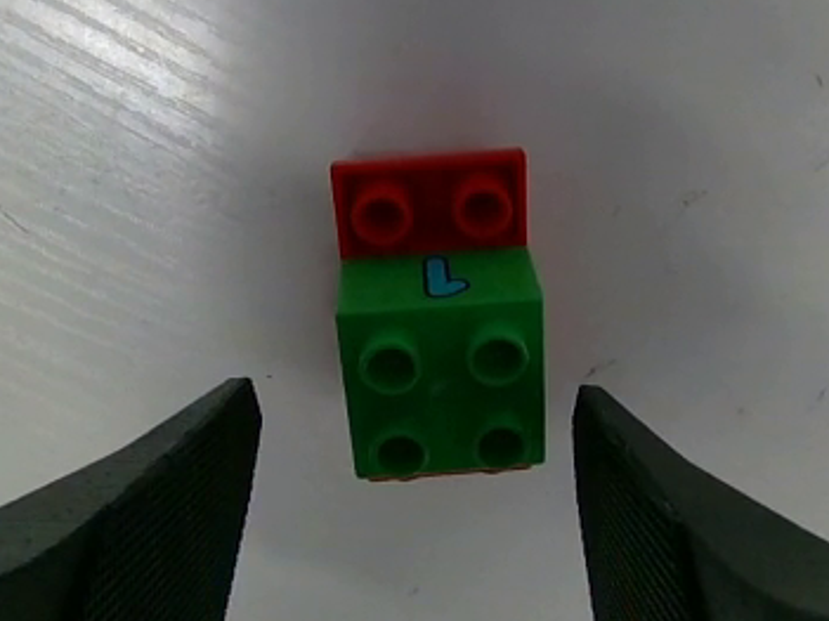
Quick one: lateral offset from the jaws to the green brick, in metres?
Right by 0.005 m

